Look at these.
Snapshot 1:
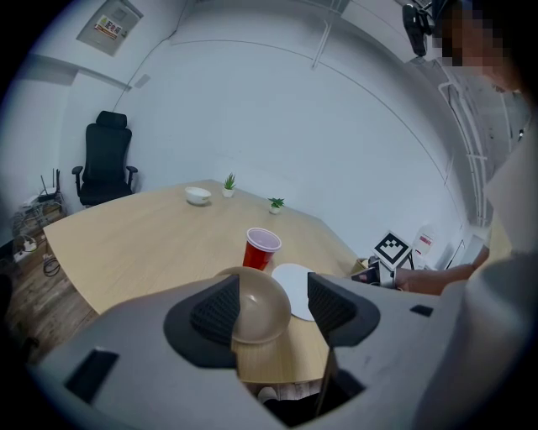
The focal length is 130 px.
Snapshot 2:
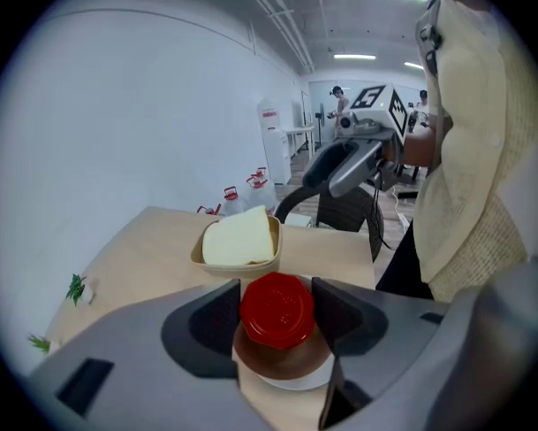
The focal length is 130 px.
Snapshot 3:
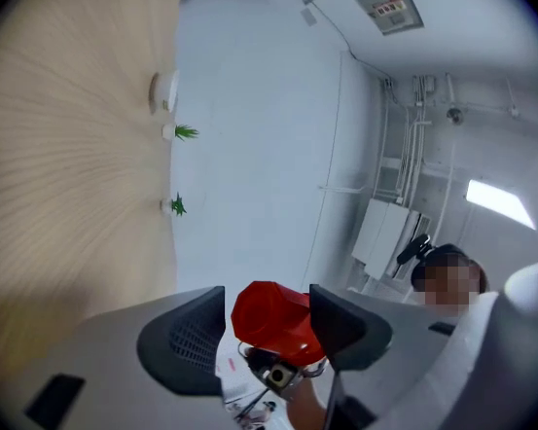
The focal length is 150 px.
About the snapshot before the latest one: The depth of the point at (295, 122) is 3181mm.
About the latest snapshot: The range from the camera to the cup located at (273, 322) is 96mm.
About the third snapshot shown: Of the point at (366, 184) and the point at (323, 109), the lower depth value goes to the point at (323, 109).
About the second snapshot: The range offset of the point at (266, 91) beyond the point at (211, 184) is 636mm.
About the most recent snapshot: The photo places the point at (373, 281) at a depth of 1770mm.
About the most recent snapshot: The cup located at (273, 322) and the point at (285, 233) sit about 1314mm from each other.
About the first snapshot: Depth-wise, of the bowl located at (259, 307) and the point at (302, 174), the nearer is the bowl located at (259, 307).
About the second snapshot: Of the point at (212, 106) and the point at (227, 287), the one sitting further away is the point at (212, 106).
